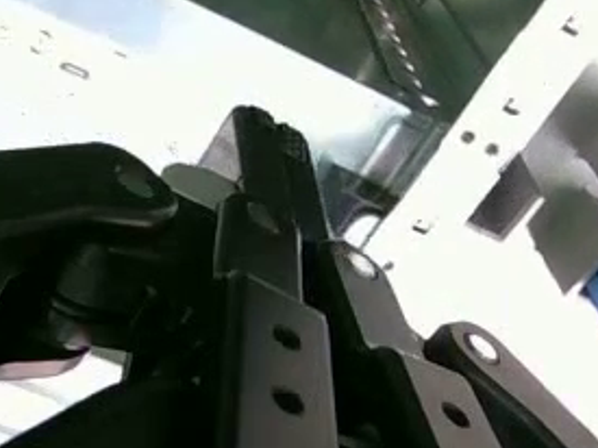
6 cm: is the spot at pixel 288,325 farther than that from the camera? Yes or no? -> yes
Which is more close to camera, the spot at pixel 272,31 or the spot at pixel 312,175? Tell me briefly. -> The spot at pixel 312,175, by the look of it.
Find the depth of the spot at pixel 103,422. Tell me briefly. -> Depth: 8.0 cm.
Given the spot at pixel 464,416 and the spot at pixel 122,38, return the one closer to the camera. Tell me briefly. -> It looks like the spot at pixel 464,416 is nearer.
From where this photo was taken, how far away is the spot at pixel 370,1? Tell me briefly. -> Somewhere near 29.7 cm.
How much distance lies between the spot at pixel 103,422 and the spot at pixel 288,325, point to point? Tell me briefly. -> The distance is about 2.5 cm.
